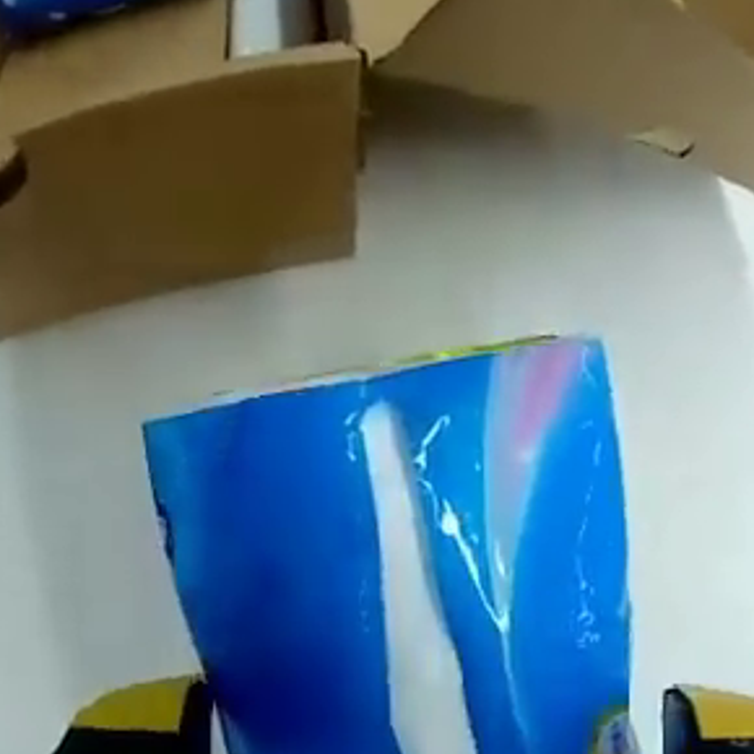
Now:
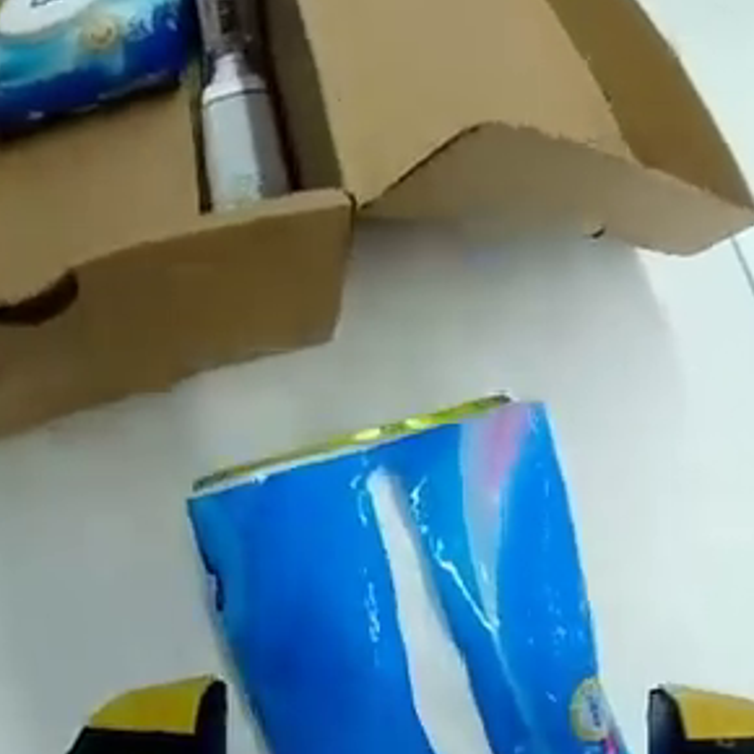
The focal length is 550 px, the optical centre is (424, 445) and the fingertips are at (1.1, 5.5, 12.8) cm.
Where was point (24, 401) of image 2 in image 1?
[0, 306]
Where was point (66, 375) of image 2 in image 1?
[40, 278]
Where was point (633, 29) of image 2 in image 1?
out of view
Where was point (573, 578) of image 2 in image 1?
[615, 573]
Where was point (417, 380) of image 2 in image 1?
[459, 318]
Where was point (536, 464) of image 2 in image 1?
[584, 422]
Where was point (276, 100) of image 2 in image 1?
out of view
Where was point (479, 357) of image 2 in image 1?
[534, 294]
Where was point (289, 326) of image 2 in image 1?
[297, 228]
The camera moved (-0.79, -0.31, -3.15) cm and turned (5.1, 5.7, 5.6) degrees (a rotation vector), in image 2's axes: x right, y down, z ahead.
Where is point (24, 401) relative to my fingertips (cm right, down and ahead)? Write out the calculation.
Match in image 1: (0, 306)
Lens distortion: too large to triangulate
Depth by eye: about 14.1 cm
Right of the camera: about -12.8 cm
Down from the camera: about -1.4 cm
From the fingertips = (right, down, depth) - fingertips = (-12.8, -1.4, 14.1) - (1.1, 5.5, 12.8) = (-13.9, -6.9, 1.3) cm
Between the fingers? no
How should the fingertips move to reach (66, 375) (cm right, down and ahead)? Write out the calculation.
Match in image 1: (40, 278)
Lens distortion: too large to triangulate
Depth by eye: about 13.7 cm
Right of the camera: about -10.7 cm
Down from the camera: about -2.1 cm
From the fingertips = (right, down, depth) - fingertips = (-10.7, -2.1, 13.7) - (1.1, 5.5, 12.8) = (-11.8, -7.6, 0.9) cm
Between the fingers? no
